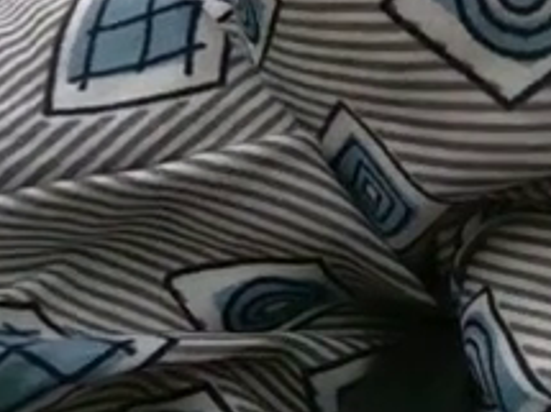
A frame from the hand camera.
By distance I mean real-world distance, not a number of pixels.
How far apart, point to point, are point (390, 392) and point (419, 392)? Tell me briefly.
=> About 0.003 m.
Depth estimate for point (424, 331), please. Tell me briefly.
=> Close to 0.091 m.
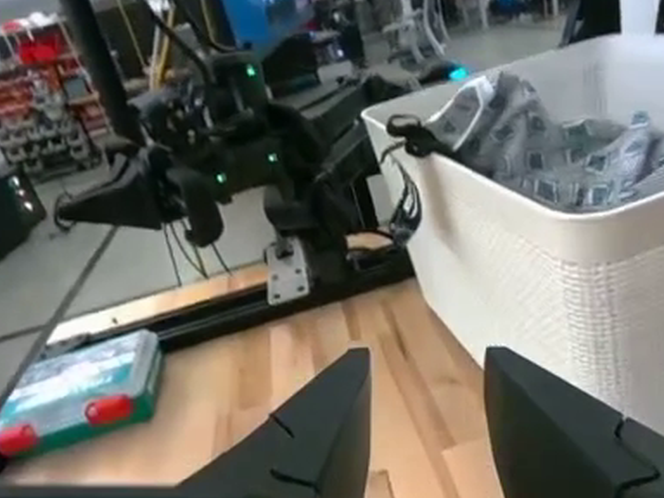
How far apart, point to point, are point (89, 370) and point (85, 339)? Tell me briefly.
=> About 0.142 m.
Depth estimate for point (89, 370), please. Tell me briefly.
=> Close to 0.592 m.
